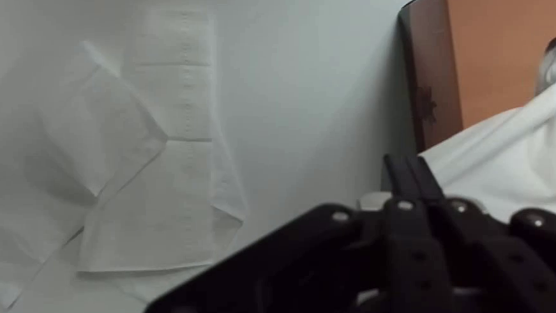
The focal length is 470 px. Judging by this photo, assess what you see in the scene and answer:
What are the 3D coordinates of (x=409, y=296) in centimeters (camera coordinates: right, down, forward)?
(2.4, 2.5, 8.4)

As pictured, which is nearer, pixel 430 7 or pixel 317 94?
pixel 430 7

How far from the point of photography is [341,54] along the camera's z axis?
0.365 meters

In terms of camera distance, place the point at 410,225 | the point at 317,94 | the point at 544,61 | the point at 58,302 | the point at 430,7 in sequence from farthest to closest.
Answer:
1. the point at 58,302
2. the point at 317,94
3. the point at 430,7
4. the point at 544,61
5. the point at 410,225

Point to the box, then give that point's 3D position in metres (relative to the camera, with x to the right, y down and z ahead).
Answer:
[555,5], at (0.149, -0.081, 0.236)

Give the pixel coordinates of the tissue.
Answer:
(524, 165)

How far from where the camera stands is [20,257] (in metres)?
0.412

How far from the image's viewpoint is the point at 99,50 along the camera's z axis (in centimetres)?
37.4

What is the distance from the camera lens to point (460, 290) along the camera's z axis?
0.317 feet

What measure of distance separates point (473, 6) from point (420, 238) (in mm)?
184

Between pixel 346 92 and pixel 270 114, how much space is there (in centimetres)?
6.4

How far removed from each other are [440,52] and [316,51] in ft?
0.392

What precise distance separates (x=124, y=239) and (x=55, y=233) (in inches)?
2.31

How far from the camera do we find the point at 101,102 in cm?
38.1

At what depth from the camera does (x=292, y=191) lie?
15.29 inches

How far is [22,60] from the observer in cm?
38.0

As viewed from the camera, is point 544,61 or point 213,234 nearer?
point 544,61

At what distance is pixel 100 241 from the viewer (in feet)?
1.304

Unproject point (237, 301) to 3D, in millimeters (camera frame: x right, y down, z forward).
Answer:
(-8, 28, 92)
